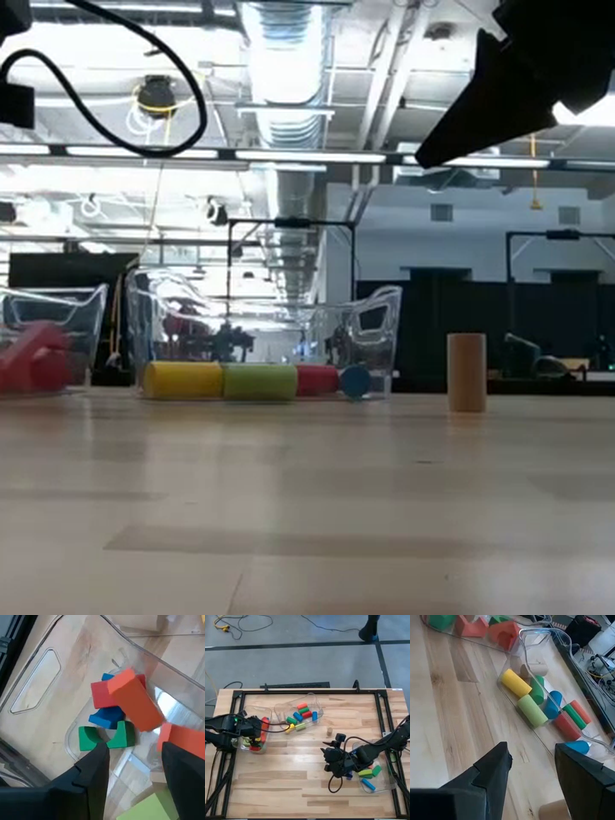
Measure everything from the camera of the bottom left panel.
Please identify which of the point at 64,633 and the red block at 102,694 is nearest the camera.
The red block at 102,694, by the look of it.
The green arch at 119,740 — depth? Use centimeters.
The depth is 20.7 centimeters.
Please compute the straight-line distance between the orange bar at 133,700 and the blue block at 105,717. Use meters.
Roughly 0.040 meters in a straight line.
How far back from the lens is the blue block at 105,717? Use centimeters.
Roughly 21.5 centimeters.
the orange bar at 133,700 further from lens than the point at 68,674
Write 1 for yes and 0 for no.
0
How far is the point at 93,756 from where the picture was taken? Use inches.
It's roughly 3.3 inches from the lens.
